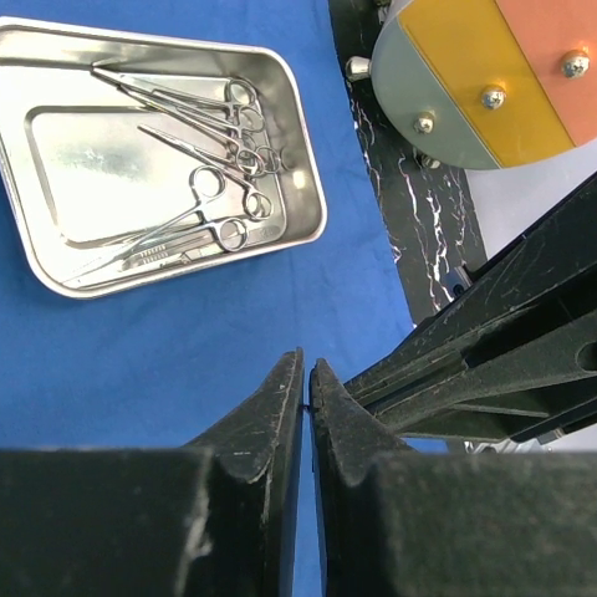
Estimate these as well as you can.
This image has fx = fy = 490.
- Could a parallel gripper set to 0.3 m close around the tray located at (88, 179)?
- yes
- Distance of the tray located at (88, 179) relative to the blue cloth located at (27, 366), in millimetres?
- 128 mm
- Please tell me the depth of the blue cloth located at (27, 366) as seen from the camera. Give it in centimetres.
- 29.3 cm
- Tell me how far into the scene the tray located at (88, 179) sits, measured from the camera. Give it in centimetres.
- 32.8 cm
